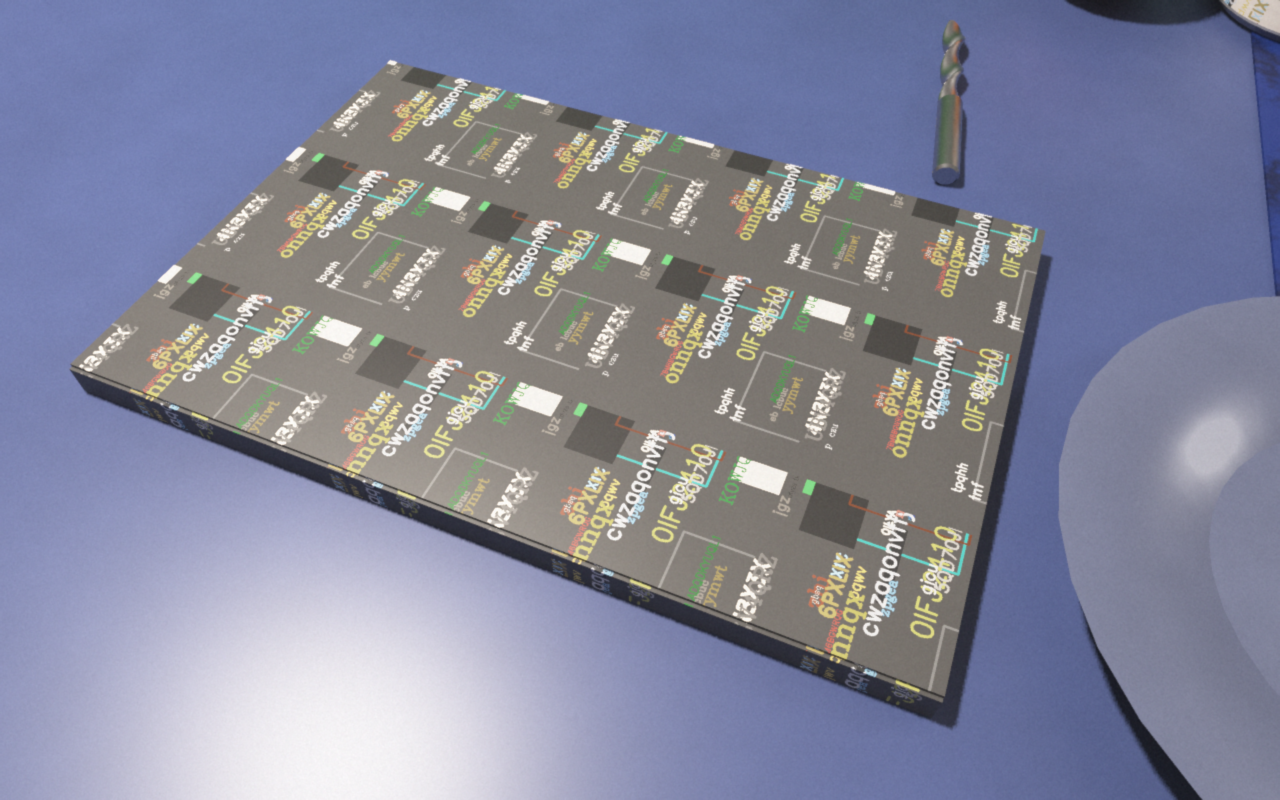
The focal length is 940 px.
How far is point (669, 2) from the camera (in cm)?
38.8
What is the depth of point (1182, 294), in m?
0.285
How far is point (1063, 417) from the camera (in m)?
0.255
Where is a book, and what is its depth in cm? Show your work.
Pixel: (614, 363)
Endpoints: (253, 190), (992, 475)
Size in the image = √((992 − 253)² + (475 − 190)²) = 792 px
Actual size ≈ 23.2 cm
Distance from the camera = focal length × actual size ÷ size in the image = 940 × 23.2 ÷ 792 = 27.5 cm
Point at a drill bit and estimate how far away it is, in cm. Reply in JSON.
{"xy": [949, 110], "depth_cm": 32.8}
